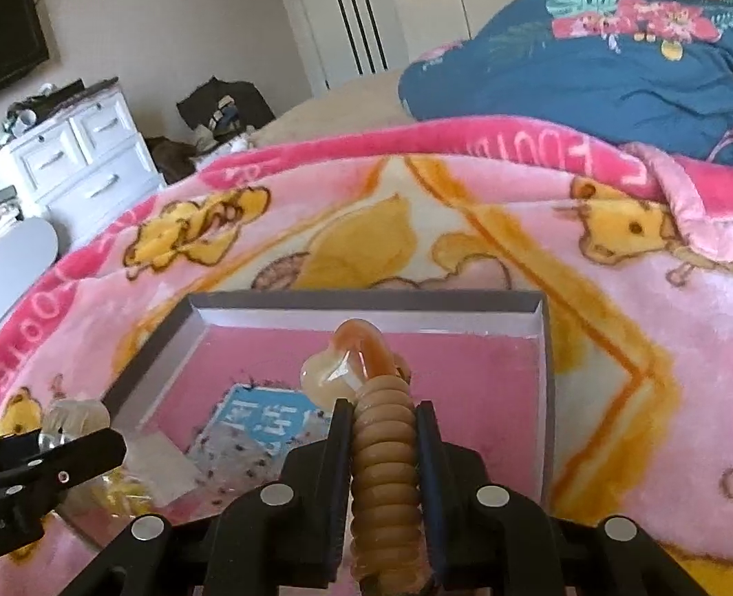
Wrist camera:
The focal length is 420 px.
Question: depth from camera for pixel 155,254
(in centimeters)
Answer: 54 centimeters.

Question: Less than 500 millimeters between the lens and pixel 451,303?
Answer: Yes.

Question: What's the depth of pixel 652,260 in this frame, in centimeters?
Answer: 29 centimeters.

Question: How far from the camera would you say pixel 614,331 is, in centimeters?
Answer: 26 centimeters.

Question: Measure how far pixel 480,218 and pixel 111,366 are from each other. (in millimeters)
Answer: 395 millimeters.

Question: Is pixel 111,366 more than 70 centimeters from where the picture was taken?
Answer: No.

